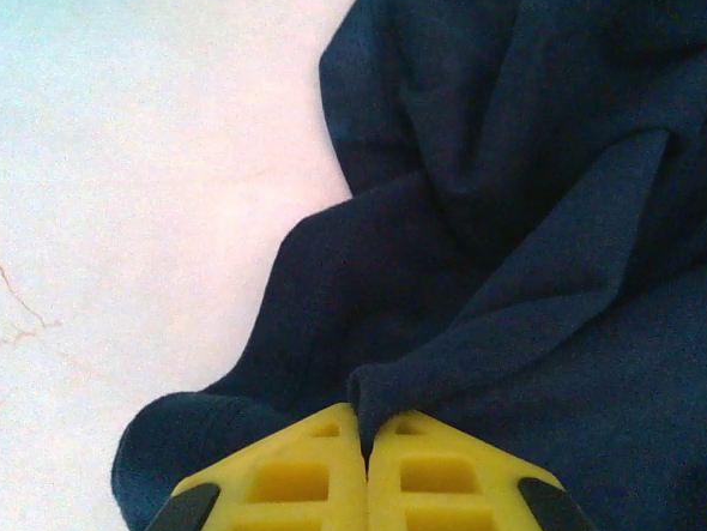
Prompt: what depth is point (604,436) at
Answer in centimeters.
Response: The camera is 13.3 centimeters from point (604,436).

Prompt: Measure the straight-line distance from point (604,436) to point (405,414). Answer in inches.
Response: 3.2 inches

